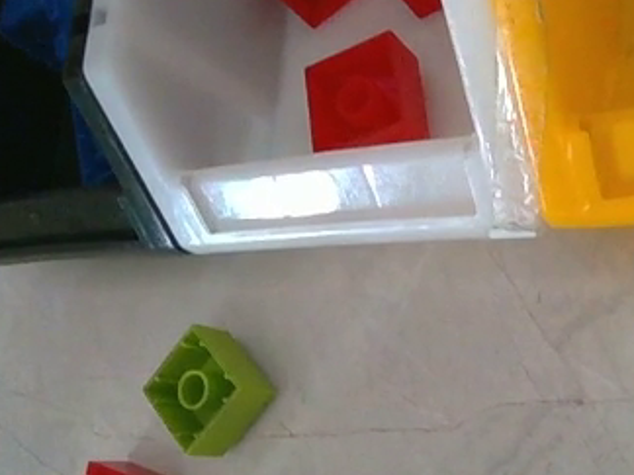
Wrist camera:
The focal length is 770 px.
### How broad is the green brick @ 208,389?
The true width of the green brick @ 208,389 is 1.4 inches.

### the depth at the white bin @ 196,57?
The estimated depth of the white bin @ 196,57 from the camera is 9.5 inches.

